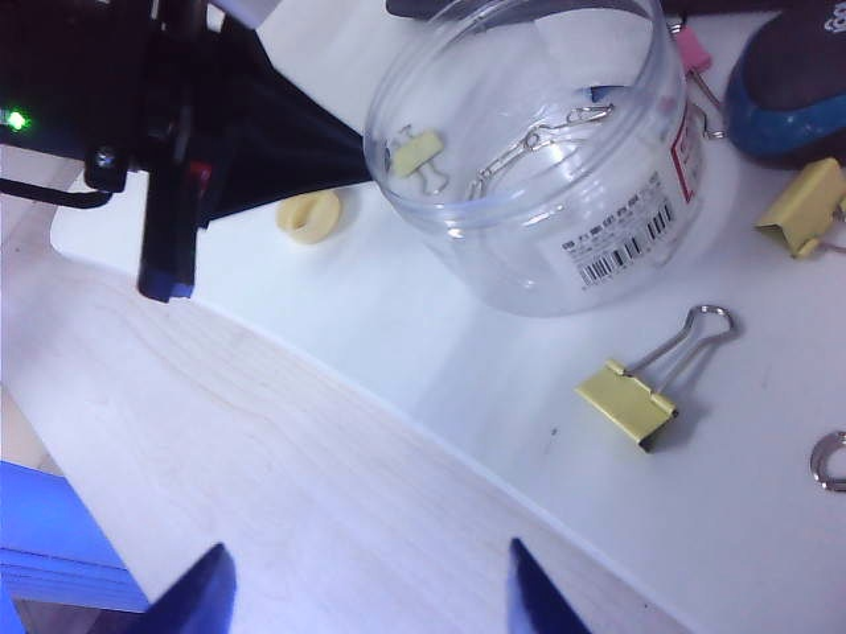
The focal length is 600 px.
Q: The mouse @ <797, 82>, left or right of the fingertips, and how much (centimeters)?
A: My estimate is 11 centimeters right.
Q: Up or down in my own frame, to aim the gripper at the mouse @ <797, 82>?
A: Move the gripper up.
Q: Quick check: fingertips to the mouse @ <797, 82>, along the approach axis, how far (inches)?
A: Approx. 5 inches.
